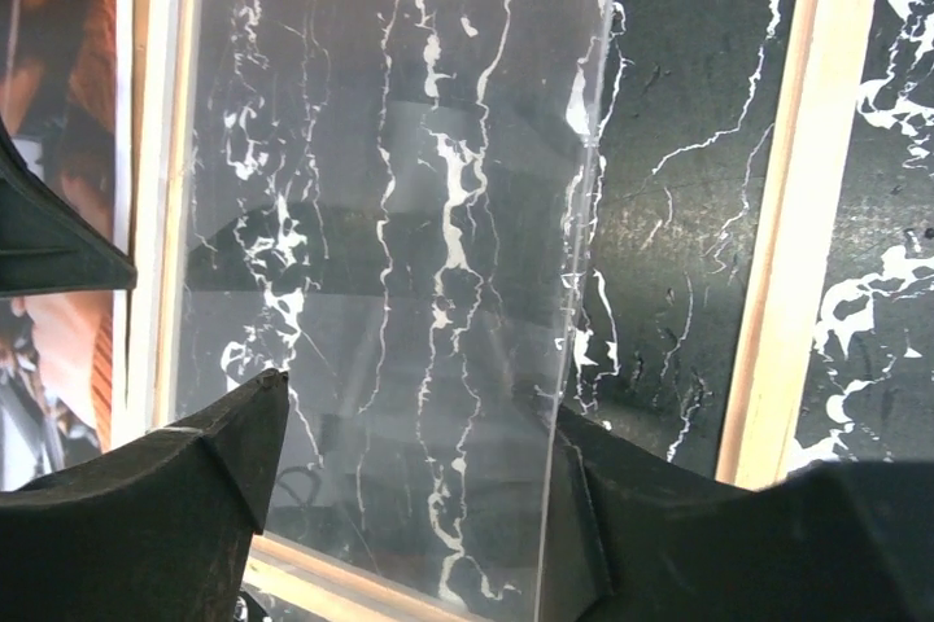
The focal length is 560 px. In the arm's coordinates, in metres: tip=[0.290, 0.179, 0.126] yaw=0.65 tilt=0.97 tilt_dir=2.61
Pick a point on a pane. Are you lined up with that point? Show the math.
Pane: pixel (392, 171)
Where the gripper would land, going straight down: (520, 354)
Offset right in the picture: about -0.062 m
Offset up in the picture: about 0.086 m
Picture right, in the arm's axes = (cos(yaw), sin(yaw)) = (cos(0.65), sin(0.65)) = (0.796, 0.605)
Picture up, in the arm's axes = (-sin(yaw), cos(yaw)) = (-0.605, 0.796)
Move = offset right * picture right + offset up * picture up = -0.062 * (0.796, 0.605) + 0.086 * (-0.605, 0.796) = (-0.101, 0.031) m
Target = tip + move = (0.290, 0.179) + (-0.101, 0.031) = (0.189, 0.210) m
Distance to move = sqrt((-0.101)^2 + 0.031^2) = 0.106 m
Lined up (within 0.02 m)? 0.106 >= 0.02, so no
